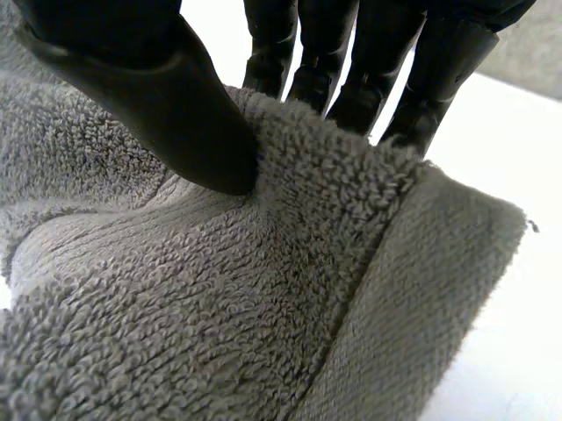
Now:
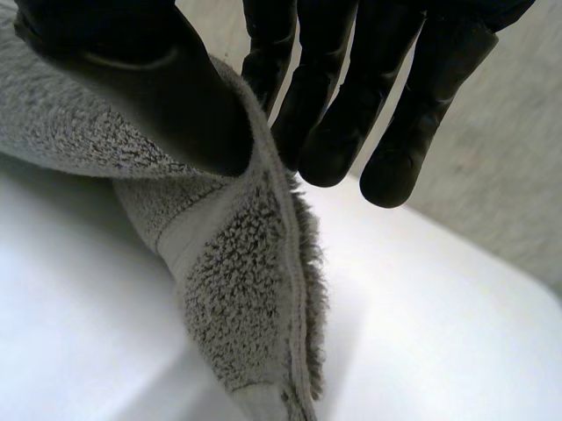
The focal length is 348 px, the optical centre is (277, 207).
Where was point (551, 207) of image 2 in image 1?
out of view
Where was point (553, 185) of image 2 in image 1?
out of view
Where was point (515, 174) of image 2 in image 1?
out of view
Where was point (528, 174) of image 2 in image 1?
out of view
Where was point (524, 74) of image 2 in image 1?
out of view
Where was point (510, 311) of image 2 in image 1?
out of view
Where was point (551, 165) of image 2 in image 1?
out of view
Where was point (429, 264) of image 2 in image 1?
out of view
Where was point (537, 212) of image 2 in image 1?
out of view
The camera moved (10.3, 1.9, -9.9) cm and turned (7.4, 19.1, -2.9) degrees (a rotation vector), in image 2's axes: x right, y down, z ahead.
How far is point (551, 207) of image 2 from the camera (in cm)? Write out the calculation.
Match in image 1: out of view, so can't triangulate
Estimated depth ~ 56.7 cm
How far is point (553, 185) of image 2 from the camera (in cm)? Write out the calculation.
Match in image 1: out of view, so can't triangulate
Estimated depth ~ 55.7 cm
